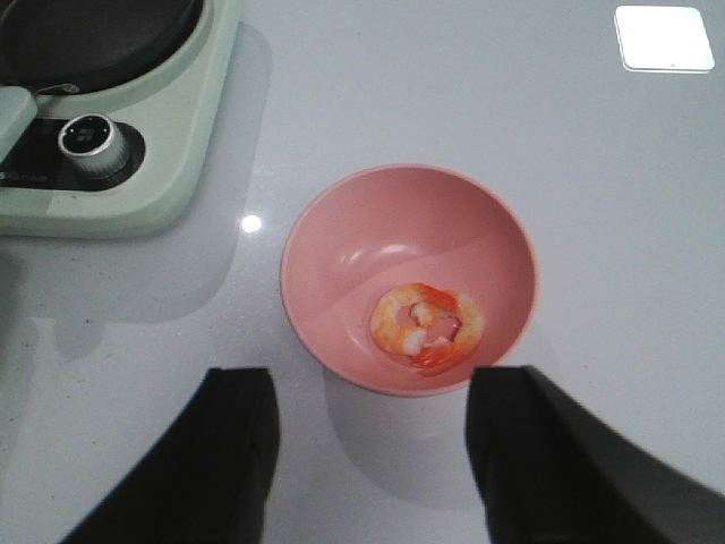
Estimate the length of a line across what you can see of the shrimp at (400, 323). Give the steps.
True size ≈ 4.7 cm
Endpoints: (381, 348), (431, 287)
Size in pixels = √((431 − 381)² + (348 − 287)²) = 79 px
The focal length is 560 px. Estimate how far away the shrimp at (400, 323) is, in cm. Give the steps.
Depth = focal length × true size / size in pixels = 560 × 4.7 / 79 = 33.3 cm
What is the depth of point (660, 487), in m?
0.07
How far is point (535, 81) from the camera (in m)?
0.43
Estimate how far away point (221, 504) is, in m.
0.07
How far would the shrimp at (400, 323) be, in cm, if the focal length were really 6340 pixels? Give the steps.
Depth = focal length × true size / size in pixels = 6340 × 4.7 / 79 = 377.2 cm
